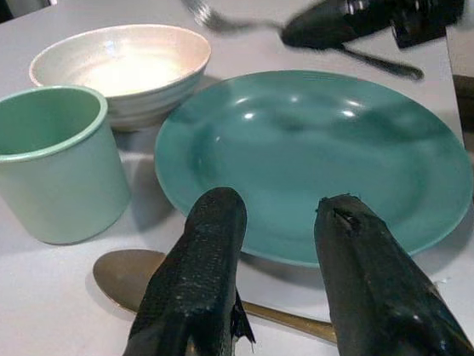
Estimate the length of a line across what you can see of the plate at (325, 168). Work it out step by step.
Physical size ≈ 22.4 cm
Endpoints: (156, 168), (471, 168)
Size in pixels = 471 - 156 = 315 px
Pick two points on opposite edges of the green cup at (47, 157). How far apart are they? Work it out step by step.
Physical size ≈ 10.9 cm
Endpoints: (30, 89), (69, 242)
Size in pixels = sqrt((69 - 30)^2 + (242 - 89)^2) = 158 px
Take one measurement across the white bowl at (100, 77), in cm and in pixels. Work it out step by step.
Physical size ≈ 14.3 cm
Endpoints: (31, 77), (200, 77)
Size in pixels = 200 - 31 = 169 px
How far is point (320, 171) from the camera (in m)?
0.282
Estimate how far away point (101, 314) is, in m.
0.204
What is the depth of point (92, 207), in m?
0.231
